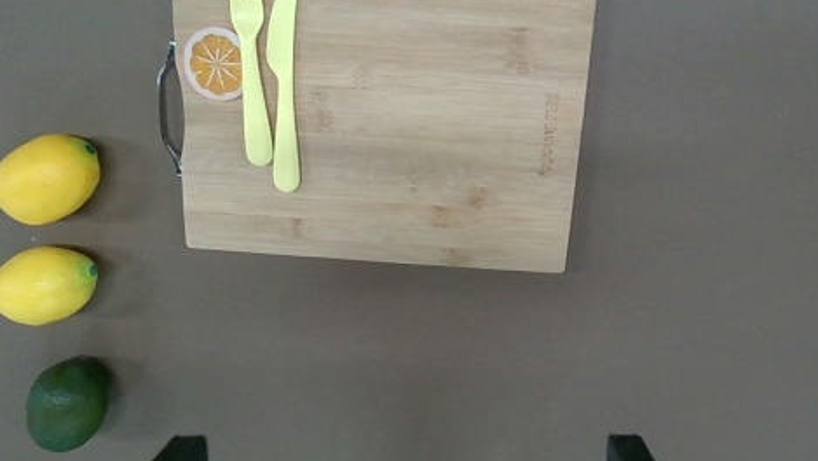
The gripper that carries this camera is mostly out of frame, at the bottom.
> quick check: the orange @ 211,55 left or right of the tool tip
Left.
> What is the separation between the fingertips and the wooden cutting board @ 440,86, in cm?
~40.5 centimeters.
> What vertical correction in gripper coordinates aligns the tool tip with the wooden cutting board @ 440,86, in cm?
Up: 11.5 centimeters.
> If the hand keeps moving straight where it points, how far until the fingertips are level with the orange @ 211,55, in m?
~0.377 meters.
